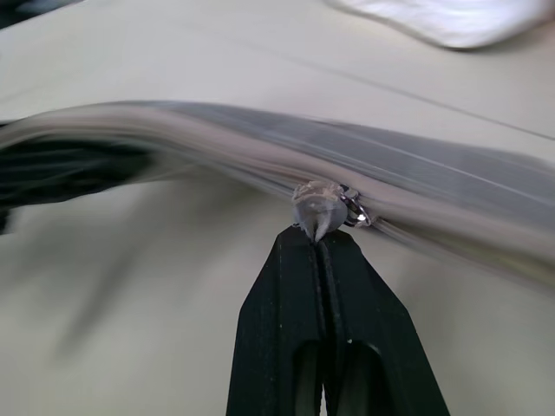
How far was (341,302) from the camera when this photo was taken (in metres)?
0.064

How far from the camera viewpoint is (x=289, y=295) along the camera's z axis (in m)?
0.065

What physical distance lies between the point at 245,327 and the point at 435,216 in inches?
2.08

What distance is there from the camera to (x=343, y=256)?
0.074 m

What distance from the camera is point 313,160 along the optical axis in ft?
0.316

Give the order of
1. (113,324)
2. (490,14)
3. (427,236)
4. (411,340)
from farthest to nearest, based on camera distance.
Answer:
(490,14) > (113,324) > (427,236) > (411,340)

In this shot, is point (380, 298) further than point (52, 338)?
No

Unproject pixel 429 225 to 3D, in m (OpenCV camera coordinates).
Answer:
(0.038, 0.004, 0.084)

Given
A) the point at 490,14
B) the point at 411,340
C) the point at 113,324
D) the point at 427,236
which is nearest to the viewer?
the point at 411,340

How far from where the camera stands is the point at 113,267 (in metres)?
0.159

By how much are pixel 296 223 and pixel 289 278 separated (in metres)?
0.020

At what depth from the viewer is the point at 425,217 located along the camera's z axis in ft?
0.275

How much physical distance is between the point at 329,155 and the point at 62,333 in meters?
0.140

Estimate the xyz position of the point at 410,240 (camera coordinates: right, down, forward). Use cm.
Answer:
(3.5, 0.8, 8.7)

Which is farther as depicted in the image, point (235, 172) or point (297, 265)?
point (235, 172)

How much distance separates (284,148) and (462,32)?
0.274m

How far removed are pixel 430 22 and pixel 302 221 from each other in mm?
306

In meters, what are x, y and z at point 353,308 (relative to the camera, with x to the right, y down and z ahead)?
(0.015, 0.018, 0.063)

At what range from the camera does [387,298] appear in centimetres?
6.6

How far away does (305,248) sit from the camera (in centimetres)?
7.8

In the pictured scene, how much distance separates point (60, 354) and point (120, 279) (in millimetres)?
38

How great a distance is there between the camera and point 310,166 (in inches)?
3.78

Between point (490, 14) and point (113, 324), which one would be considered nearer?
point (113, 324)
